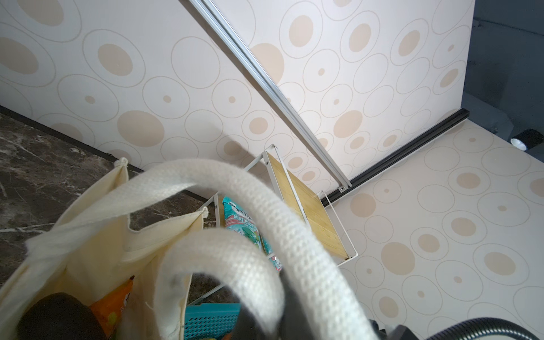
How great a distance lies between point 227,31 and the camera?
14.87 inches

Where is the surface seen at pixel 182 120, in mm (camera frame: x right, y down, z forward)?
(-236, -126, 518)

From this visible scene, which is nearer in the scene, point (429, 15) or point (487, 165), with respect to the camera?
point (429, 15)

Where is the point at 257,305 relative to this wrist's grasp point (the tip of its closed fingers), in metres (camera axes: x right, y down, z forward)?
(-0.003, -0.008, -0.029)

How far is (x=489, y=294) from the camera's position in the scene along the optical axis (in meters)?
0.535

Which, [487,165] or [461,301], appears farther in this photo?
[487,165]

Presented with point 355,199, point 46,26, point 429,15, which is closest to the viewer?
point 46,26

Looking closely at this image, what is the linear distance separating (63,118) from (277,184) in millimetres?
511

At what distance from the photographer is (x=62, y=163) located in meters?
0.402

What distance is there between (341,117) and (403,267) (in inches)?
21.13

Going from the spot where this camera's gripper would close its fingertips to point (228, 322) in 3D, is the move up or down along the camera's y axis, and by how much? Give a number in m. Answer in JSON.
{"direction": "down", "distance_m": 0.270}

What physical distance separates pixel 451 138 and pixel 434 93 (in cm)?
21.3

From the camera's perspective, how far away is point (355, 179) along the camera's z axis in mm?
884

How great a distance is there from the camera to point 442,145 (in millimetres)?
747

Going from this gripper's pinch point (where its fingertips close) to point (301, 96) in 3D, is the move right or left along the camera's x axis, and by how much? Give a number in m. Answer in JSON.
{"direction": "right", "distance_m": 0.093}

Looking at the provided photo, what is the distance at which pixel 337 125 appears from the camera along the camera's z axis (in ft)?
2.141

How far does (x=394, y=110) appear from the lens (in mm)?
662

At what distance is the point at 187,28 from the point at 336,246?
0.562 m

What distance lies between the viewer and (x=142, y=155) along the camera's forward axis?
1.809 ft

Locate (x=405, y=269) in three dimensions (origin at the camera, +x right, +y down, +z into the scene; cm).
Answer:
(47.4, 32.4, 66.3)

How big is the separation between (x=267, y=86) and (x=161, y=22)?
242mm

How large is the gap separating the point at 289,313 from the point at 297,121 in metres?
0.534

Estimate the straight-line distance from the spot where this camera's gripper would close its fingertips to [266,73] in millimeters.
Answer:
446

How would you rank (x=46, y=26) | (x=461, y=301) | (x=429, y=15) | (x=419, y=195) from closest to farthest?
(x=46, y=26), (x=429, y=15), (x=461, y=301), (x=419, y=195)

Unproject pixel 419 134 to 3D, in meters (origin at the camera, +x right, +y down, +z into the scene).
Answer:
(0.619, -0.140, 0.784)

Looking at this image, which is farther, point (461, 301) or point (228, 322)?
point (461, 301)

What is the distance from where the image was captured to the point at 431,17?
482 mm
